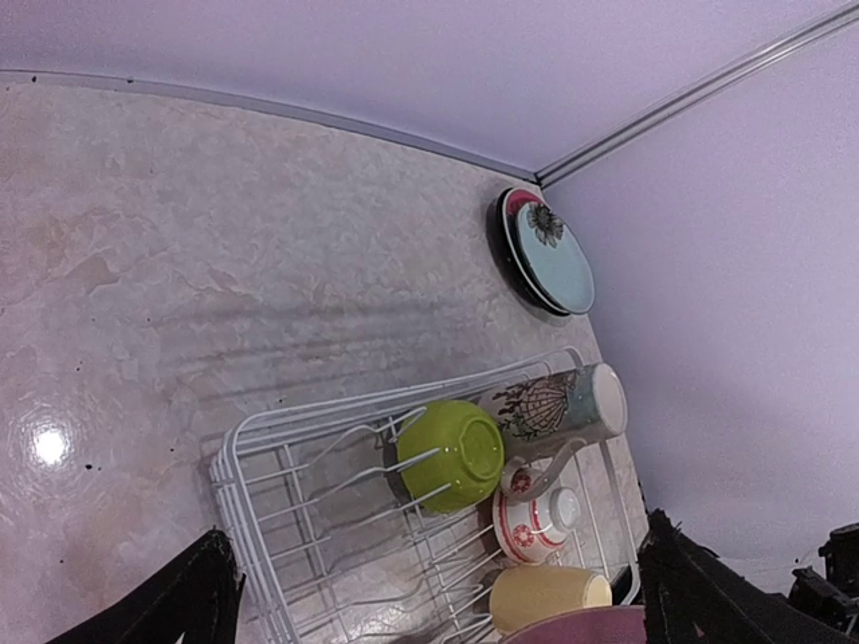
<question>On screen, must the rack @ x=344, y=560 move down or up to reach the tall cream printed mug?</question>
<answer>Up</answer>
<question>The rack @ x=344, y=560 to the right of fingertips?</question>
<answer>Nope</answer>
<question>I need the tall cream printed mug at the rack @ x=344, y=560. Do I move it left or right in the picture?</question>
<answer>Left</answer>
